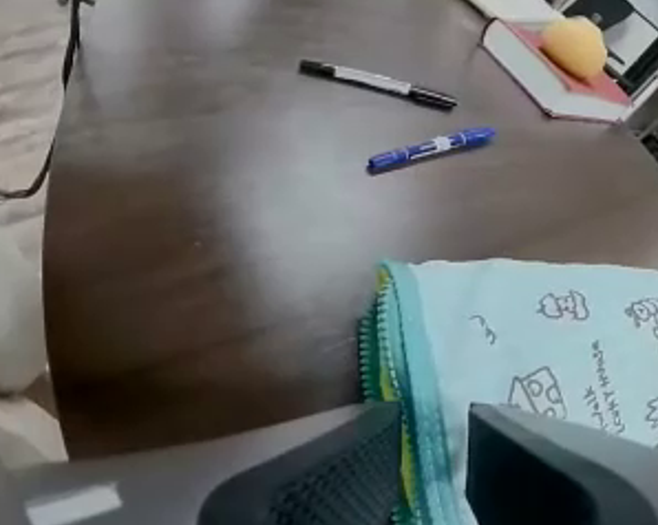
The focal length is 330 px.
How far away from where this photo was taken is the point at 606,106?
36.4cm

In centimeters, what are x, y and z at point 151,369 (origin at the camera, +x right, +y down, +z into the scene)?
(-7.4, 4.3, 13.6)

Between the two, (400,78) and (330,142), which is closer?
(330,142)

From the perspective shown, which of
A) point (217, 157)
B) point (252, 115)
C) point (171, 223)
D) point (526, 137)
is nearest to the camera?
point (171, 223)

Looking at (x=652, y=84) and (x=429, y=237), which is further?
(x=652, y=84)

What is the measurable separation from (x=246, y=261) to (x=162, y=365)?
0.194 ft

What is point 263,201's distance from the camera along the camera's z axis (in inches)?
7.29

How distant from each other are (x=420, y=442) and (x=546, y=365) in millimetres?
59

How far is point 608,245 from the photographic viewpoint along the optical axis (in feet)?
0.772

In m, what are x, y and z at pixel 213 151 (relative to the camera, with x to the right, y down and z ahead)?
(-0.069, -0.063, 0.195)

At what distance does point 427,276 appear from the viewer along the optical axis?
14.3 centimetres

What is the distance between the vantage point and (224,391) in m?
0.137

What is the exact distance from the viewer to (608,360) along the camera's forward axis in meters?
0.106

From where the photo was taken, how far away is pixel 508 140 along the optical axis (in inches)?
10.95

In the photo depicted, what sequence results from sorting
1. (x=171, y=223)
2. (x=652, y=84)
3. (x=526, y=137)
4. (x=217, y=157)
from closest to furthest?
(x=171, y=223)
(x=217, y=157)
(x=526, y=137)
(x=652, y=84)

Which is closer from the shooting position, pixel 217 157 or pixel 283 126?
pixel 217 157

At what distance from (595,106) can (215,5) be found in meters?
0.505

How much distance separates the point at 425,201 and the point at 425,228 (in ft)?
0.073

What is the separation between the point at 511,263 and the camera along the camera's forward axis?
150 millimetres

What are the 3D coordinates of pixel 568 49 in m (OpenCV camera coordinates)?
(0.298, -0.292, 0.315)

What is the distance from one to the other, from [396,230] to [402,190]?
3.4 centimetres

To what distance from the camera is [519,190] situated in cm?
24.1

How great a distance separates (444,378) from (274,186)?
0.444 feet
